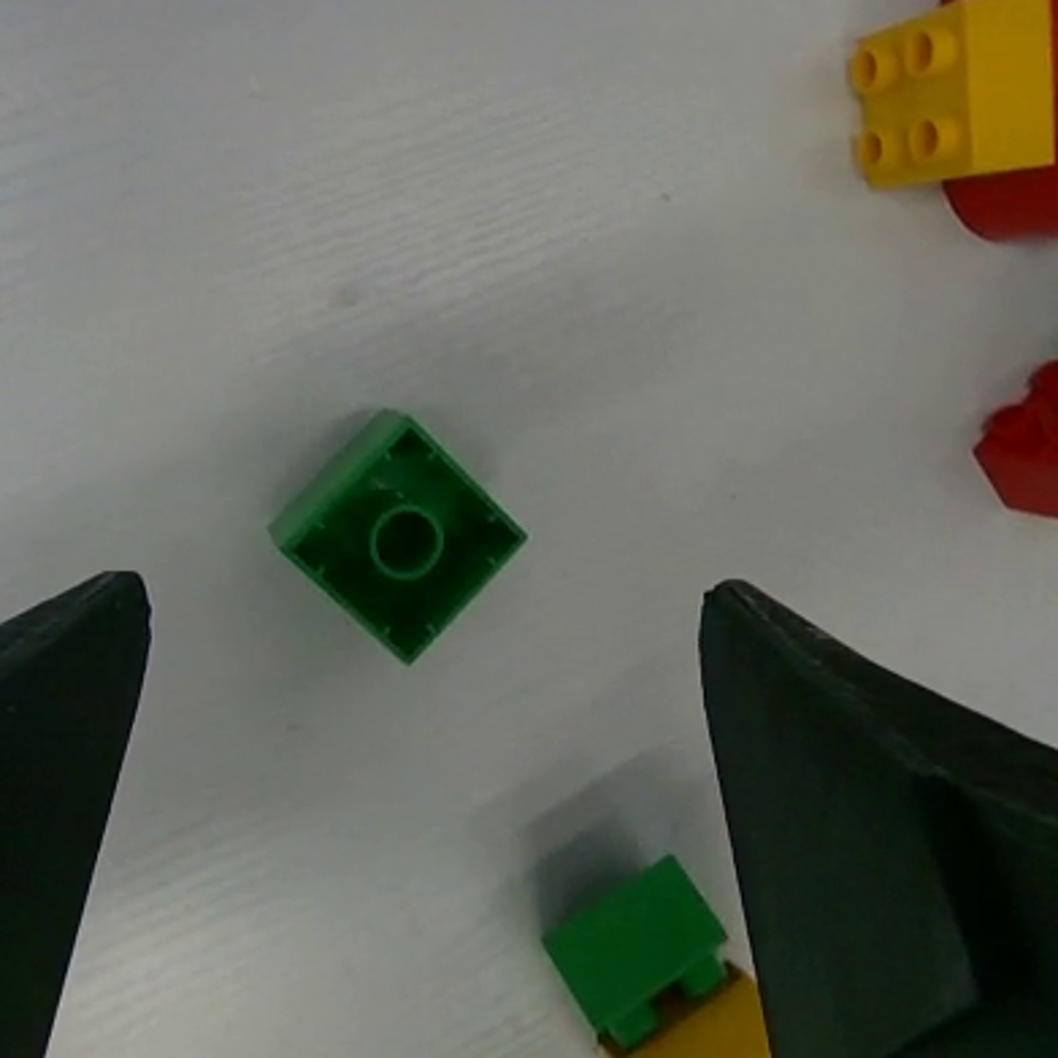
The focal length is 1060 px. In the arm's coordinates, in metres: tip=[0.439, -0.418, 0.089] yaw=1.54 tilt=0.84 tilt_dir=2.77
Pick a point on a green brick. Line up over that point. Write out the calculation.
Green brick: at (396, 531)
Where the gripper would land: (343, 552)
Error right in the image: about 0.009 m
Error up in the image: about 0.004 m
Image right, in the arm's axes = (cos(yaw), sin(yaw)) = (cos(1.54), sin(1.54)) = (0.031, 1.000)
Image up, in the arm's axes = (-sin(yaw), cos(yaw)) = (-1.000, 0.031)
Move = error right * image right + error up * image up = 0.009 * (0.031, 1.000) + 0.004 * (-1.000, 0.031) = (-0.004, 0.009) m
Goal = tip + move = (0.439, -0.418) + (-0.004, 0.009) = (0.435, -0.409) m
Distance to move = sqrt((-0.004)^2 + 0.009^2) = 0.010 m
Lined up already (within 0.02 m)? 0.010 < 0.02, so yes
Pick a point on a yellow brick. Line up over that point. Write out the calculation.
Yellow brick: at (956, 85)
Where the gripper would land: (343, 552)
Error right in the image: about 0.109 m
Error up in the image: about 0.085 m
Image right, in the arm's axes = (cos(yaw), sin(yaw)) = (cos(1.54), sin(1.54)) = (0.031, 1.000)
Image up, in the arm's axes = (-sin(yaw), cos(yaw)) = (-1.000, 0.031)
Move = error right * image right + error up * image up = 0.109 * (0.031, 1.000) + 0.085 * (-1.000, 0.031) = (-0.082, 0.112) m
Goal = tip + move = (0.439, -0.418) + (-0.082, 0.112) = (0.357, -0.306) m
Distance to move = sqrt((-0.082)^2 + 0.112^2) = 0.139 m
Lined up already (within 0.02 m)? 0.139 >= 0.02, so no
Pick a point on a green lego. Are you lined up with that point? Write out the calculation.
Green lego: at (648, 937)
Where the gripper would land: (343, 552)
Error right in the image: about 0.055 m
Error up in the image: about -0.074 m
Image right, in the arm's axes = (cos(yaw), sin(yaw)) = (cos(1.54), sin(1.54)) = (0.031, 1.000)
Image up, in the arm's axes = (-sin(yaw), cos(yaw)) = (-1.000, 0.031)
Move = error right * image right + error up * image up = 0.055 * (0.031, 1.000) + (-0.074) * (-1.000, 0.031) = (0.076, 0.053) m
Goal = tip + move = (0.439, -0.418) + (0.076, 0.053) = (0.515, -0.365) m
Distance to move = sqrt(0.076^2 + 0.053^2) = 0.093 m
Lined up (within 0.02 m)? 0.093 >= 0.02, so no
